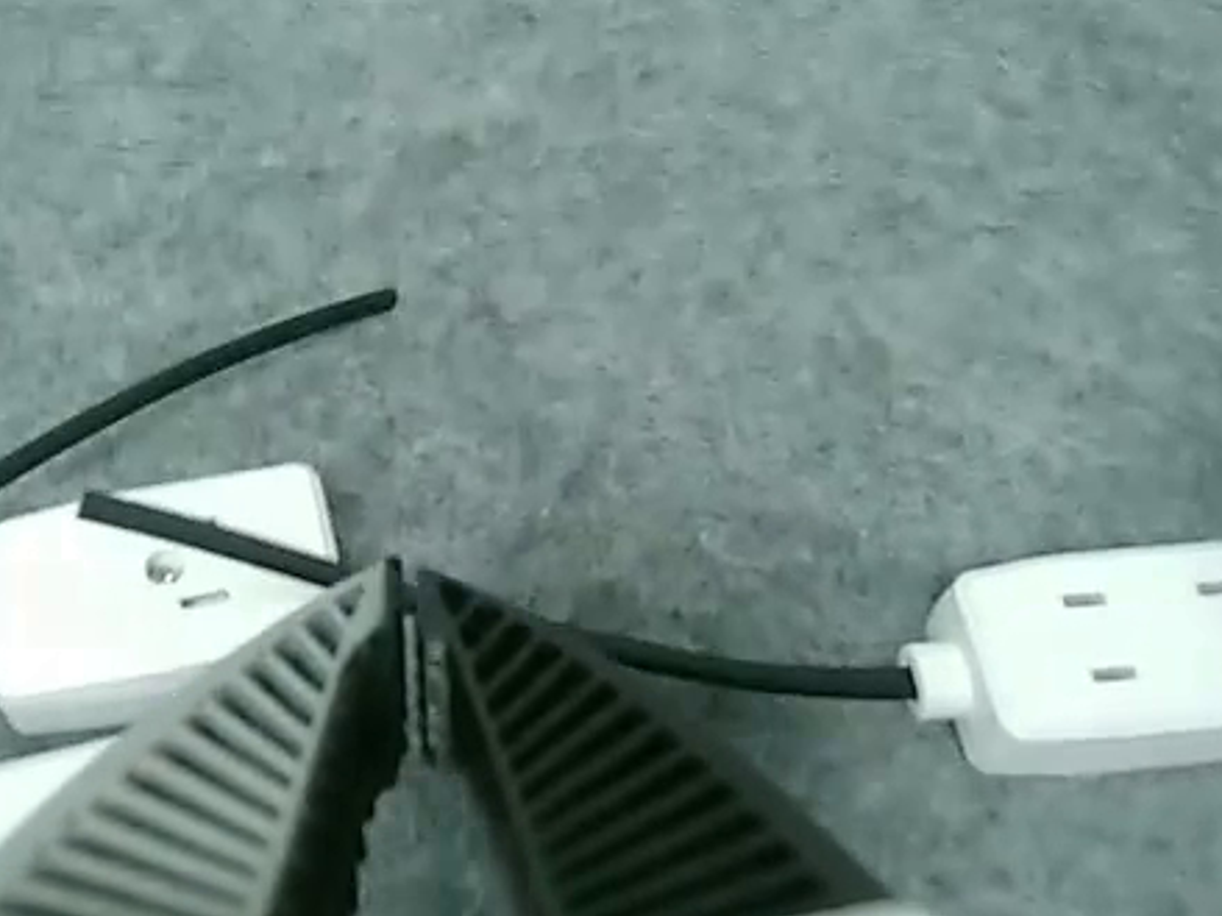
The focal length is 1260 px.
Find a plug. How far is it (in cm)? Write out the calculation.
Location: (1125, 658)
Endpoints: (1099, 553), (1119, 770)
Apparent span = √((1119 - 1099)² + (770 - 553)²) = 218 px
Real span ≈ 3.0 cm
Depth = focal length × real span / apparent span = 1260 × 3.0 / 218 = 17.3 cm
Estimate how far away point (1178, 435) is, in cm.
21.3
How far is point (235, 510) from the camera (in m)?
0.18
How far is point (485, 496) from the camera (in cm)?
20.0
